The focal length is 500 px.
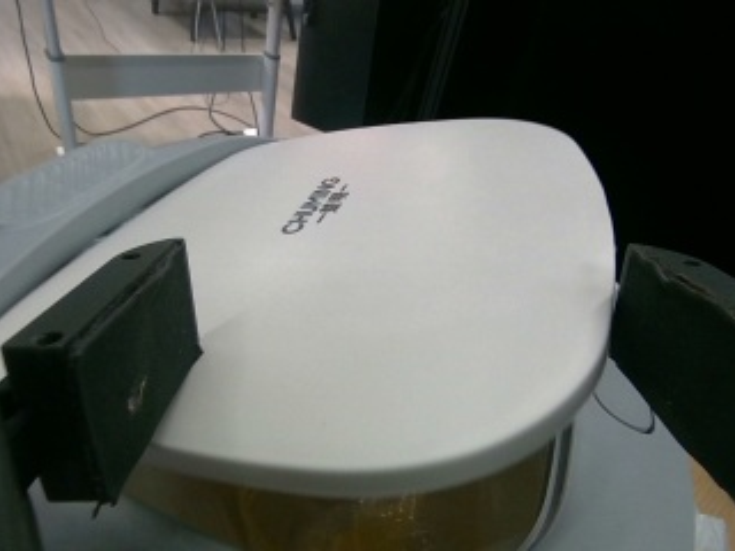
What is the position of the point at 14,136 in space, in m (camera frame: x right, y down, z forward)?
(-1.273, -0.503, 1.799)

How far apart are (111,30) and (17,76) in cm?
84.0

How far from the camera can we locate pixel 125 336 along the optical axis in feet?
0.244

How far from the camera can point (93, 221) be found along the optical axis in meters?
0.154

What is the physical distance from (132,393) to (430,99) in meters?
1.634

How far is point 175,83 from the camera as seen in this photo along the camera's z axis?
5.744 feet

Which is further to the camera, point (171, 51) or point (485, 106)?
point (171, 51)

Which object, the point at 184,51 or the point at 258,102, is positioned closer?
the point at 258,102

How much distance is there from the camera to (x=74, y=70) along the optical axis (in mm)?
1526

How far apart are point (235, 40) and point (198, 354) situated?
3.041m

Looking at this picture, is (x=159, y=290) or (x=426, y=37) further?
(x=426, y=37)

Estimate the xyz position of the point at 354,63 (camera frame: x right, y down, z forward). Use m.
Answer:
(-0.045, -0.765, 1.792)

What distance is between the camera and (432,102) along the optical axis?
1.583 meters

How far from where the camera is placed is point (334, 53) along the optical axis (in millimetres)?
1852

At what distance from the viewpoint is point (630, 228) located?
4.122 feet

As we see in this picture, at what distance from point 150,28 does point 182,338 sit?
3525 millimetres

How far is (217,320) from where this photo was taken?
10.6cm

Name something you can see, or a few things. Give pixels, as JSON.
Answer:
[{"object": "lid", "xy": [380, 285]}]
